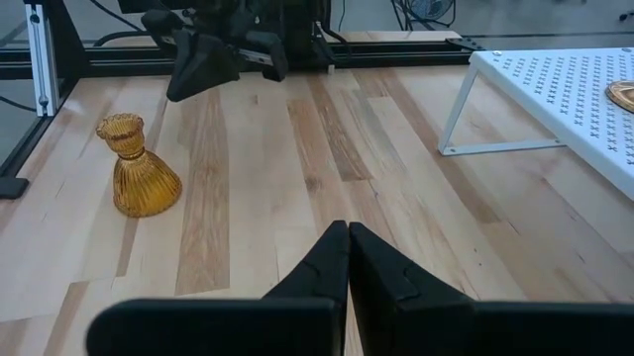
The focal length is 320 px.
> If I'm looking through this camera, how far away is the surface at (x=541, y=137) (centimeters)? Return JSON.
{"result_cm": 47.0}
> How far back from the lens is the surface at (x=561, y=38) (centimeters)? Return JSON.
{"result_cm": 275.0}
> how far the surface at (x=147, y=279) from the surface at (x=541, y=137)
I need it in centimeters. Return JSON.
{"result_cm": 53.4}
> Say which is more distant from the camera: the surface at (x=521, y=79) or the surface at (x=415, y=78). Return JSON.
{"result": "surface at (x=415, y=78)"}
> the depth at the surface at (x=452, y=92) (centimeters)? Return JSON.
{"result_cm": 55.3}
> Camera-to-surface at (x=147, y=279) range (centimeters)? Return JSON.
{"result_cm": 27.4}
